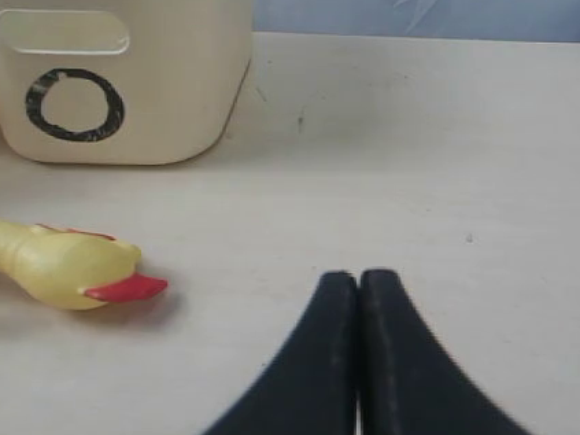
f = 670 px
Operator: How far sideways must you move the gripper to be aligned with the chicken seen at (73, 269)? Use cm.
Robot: left: 14.3 centimeters
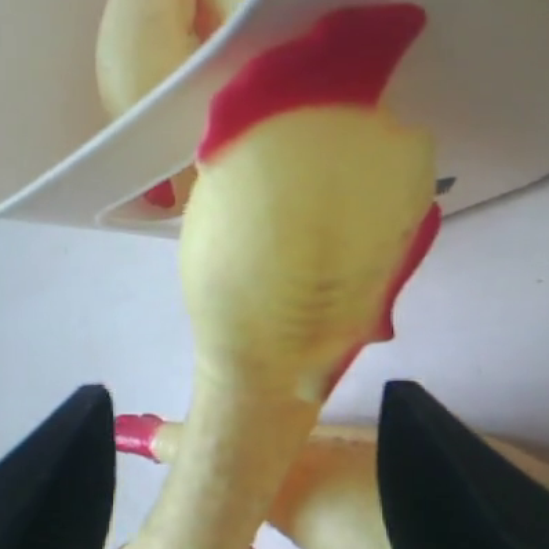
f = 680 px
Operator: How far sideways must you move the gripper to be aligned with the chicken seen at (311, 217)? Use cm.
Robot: right: 1.2 centimeters
